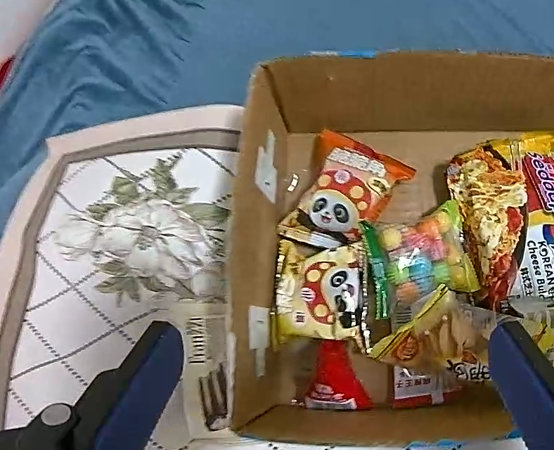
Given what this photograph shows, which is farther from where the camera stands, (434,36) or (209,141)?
(434,36)

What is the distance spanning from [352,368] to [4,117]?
2.387 feet

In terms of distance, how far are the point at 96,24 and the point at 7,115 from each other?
0.876 ft

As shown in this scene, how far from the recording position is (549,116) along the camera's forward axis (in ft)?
1.02

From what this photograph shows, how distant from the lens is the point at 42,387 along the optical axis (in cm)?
30.8

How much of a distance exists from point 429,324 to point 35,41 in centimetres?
85.6

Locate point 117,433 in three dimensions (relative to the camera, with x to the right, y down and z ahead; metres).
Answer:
(-0.034, 0.043, 0.079)

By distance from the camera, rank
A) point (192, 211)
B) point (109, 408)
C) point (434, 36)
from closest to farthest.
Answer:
1. point (109, 408)
2. point (192, 211)
3. point (434, 36)

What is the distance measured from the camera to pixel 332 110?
34.5cm

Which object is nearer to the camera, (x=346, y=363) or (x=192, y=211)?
(x=346, y=363)

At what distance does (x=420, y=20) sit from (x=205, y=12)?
0.44 meters

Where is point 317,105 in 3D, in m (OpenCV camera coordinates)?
(0.031, -0.096, 0.336)

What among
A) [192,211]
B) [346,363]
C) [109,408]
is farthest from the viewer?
[192,211]

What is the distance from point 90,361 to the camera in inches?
12.79

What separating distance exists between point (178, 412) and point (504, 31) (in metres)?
0.88

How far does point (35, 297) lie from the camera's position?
13.77 inches

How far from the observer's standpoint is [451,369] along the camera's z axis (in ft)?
0.84

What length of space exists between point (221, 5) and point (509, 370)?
2.918ft

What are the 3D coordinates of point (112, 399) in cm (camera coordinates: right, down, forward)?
(-3.6, 3.7, 8.3)

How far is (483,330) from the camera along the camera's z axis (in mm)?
271

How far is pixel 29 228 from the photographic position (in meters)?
0.38

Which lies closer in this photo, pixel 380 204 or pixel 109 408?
pixel 109 408

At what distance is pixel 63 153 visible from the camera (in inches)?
16.68
